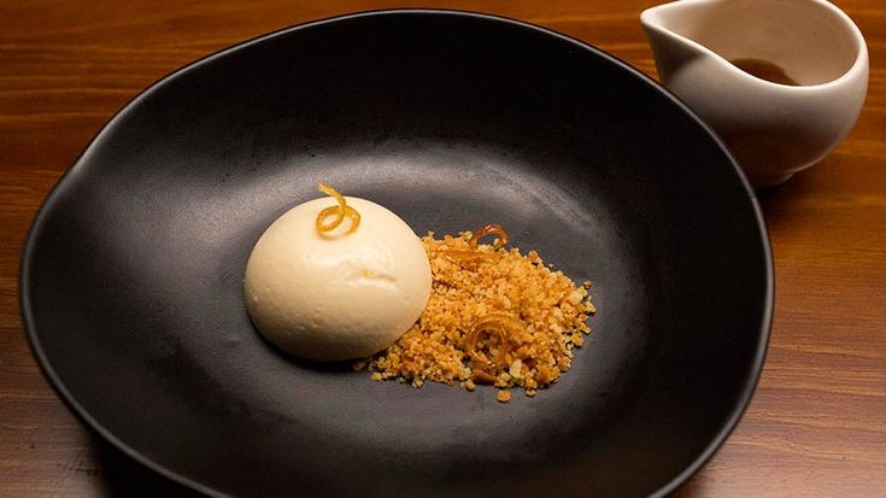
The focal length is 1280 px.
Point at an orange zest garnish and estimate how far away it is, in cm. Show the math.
Location: (497, 330)
Endpoints: (474, 362), (510, 316)
Apparent size = sqrt((510 - 474)^2 + (362 - 316)^2) = 58 px
Physical size: about 2.0 cm
Depth = focal length * physical size / apparent size = 1280 * 2.0 / 58 = 44.1 cm
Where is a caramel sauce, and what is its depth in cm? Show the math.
Location: (764, 70)
Endpoints: (732, 59), (799, 83)
Apparent size = sqrt((799 - 732)^2 + (83 - 59)^2) = 71 px
Physical size: about 2.7 cm
Depth = focal length * physical size / apparent size = 1280 * 2.7 / 71 = 48.7 cm
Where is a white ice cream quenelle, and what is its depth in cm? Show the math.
Location: (336, 282)
Endpoints: (247, 294), (428, 268)
Apparent size = sqrt((428 - 247)^2 + (294 - 268)^2) = 183 px
Physical size: about 6.3 cm
Depth = focal length * physical size / apparent size = 1280 * 6.3 / 183 = 44.1 cm
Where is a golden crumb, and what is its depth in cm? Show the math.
Location: (490, 321)
Endpoints: (355, 364), (588, 302)
Apparent size = sqrt((588 - 355)^2 + (364 - 302)^2) = 241 px
Physical size: about 8.4 cm
Depth = focal length * physical size / apparent size = 1280 * 8.4 / 241 = 44.6 cm
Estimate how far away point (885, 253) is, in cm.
47.4
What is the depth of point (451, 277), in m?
0.463
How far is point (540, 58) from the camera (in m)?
0.491
